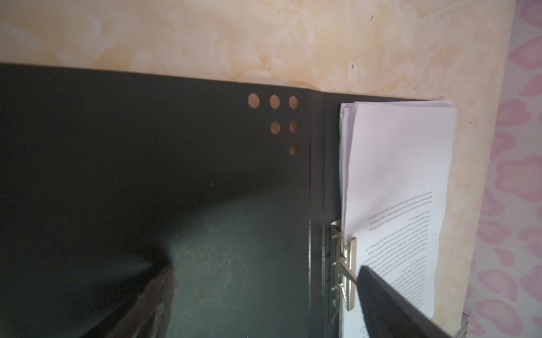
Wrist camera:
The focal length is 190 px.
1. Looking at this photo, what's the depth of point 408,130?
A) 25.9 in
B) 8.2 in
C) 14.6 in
B) 8.2 in
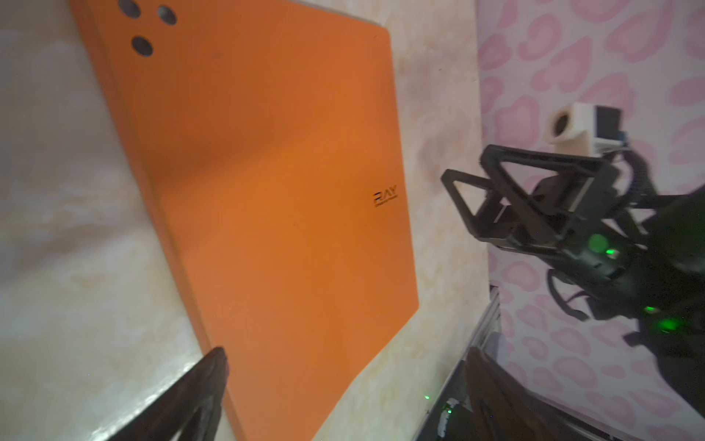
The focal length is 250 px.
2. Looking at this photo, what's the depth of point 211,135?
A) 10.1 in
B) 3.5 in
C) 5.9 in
C) 5.9 in
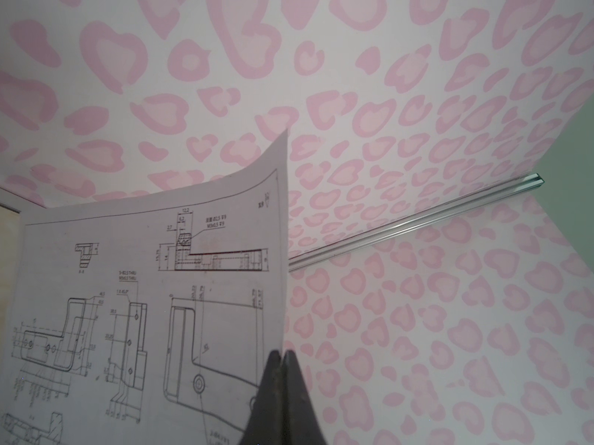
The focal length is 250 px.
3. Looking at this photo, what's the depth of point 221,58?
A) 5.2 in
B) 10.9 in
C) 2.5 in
B) 10.9 in
